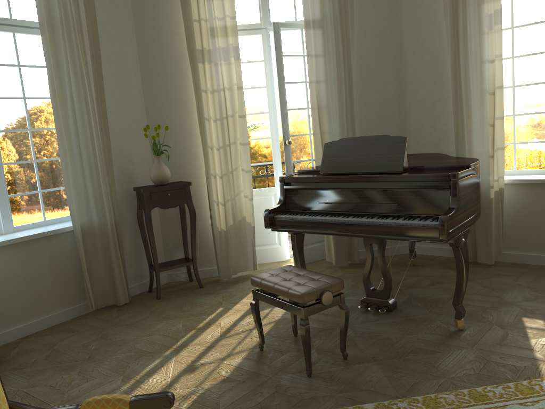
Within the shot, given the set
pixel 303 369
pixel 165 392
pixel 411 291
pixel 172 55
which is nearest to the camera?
pixel 165 392

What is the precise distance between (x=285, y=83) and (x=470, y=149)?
2.06m

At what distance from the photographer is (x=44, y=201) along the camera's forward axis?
452cm

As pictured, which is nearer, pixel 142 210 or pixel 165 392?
pixel 165 392

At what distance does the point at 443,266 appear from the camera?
4.93 metres

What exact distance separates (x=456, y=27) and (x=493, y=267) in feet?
7.87

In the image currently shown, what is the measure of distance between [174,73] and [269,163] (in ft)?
4.77

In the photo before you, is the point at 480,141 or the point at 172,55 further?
the point at 172,55

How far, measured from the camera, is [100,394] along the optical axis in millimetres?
2984

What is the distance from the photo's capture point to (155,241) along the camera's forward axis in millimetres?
5142

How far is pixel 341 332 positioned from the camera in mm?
3104

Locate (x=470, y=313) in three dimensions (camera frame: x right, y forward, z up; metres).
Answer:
(1.54, 3.69, -0.85)

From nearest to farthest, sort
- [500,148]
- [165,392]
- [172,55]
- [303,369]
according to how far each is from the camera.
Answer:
[165,392]
[303,369]
[500,148]
[172,55]

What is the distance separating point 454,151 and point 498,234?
3.19 feet

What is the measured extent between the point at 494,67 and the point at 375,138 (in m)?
1.69

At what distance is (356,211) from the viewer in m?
3.63

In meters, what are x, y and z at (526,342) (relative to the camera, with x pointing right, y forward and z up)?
(1.69, 3.14, -0.92)

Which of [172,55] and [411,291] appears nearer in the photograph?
[411,291]

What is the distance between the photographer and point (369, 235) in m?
3.37

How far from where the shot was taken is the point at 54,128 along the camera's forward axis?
15.0 ft

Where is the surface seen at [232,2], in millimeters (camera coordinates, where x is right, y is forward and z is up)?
(-407, 4782, 2041)

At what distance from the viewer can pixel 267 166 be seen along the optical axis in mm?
5544

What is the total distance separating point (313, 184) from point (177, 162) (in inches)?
72.8
